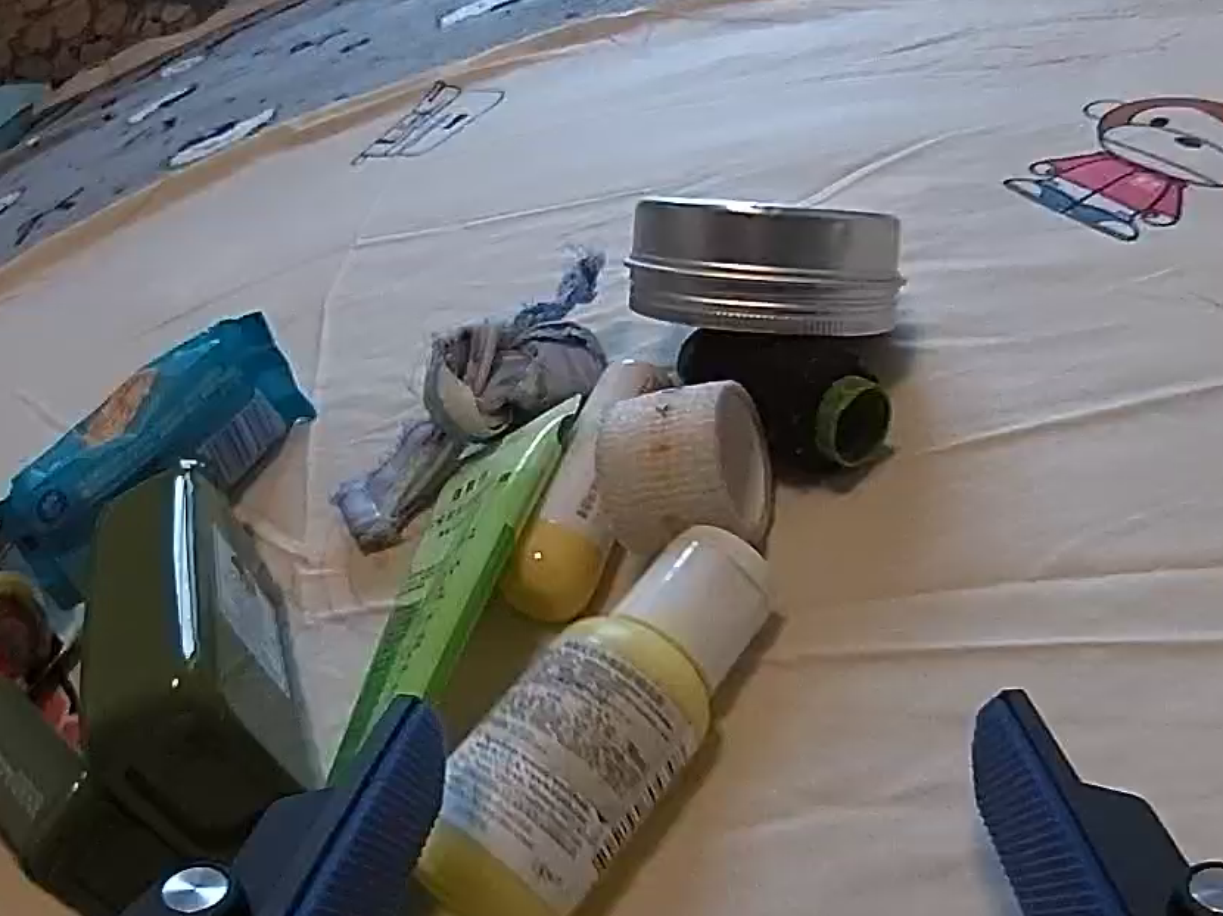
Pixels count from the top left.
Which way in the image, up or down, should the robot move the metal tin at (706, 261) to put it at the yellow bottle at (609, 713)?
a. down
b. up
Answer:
a.
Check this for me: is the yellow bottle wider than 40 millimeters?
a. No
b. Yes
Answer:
a.
